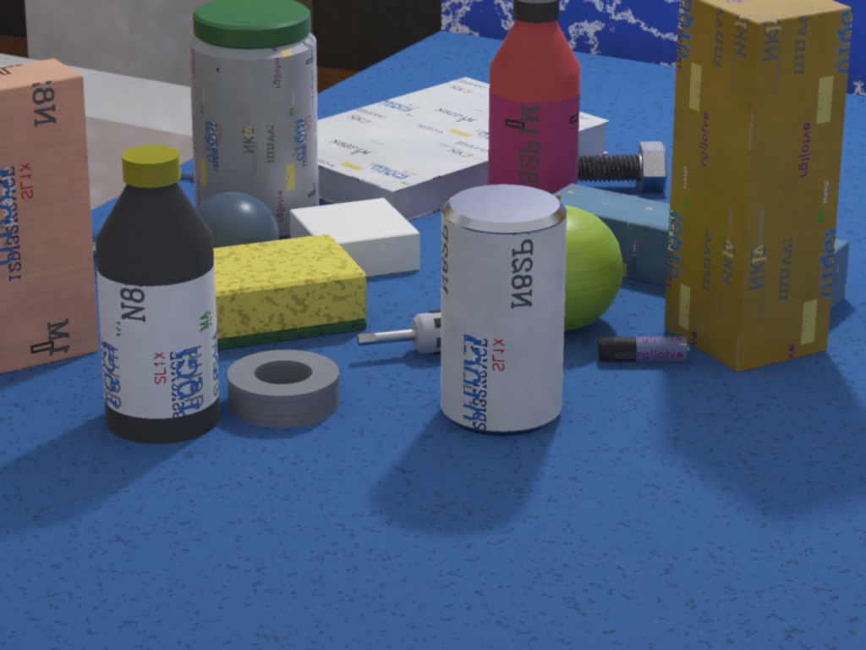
Tell me how far into the scene the battery at 643,349 sits, measured from the camera. Use meters. Tell me briefly.
About 1.35 meters.
Tell me how far into the scene the box at 756,176 sits, measured from the camera. Use meters. Tell me briefly.
About 1.30 meters.
Tell me how far into the scene the sponge at 287,291 sits, measured from the camera. Use meters. Tell me briefly.
About 1.37 meters.
Tell me how far into the scene the surface at 615,587 sits, measured from the camera. Use meters. Tell me briefly.
About 1.11 meters.
Tell me how far into the scene the jar at 255,104 sits, measured from the camera. Use meters. Tell me briefly.
About 1.48 meters.
Tell me how far into the scene the surface at 482,75 sits, measured from the camera. Use meters. Tell me briefly.
About 1.86 meters.
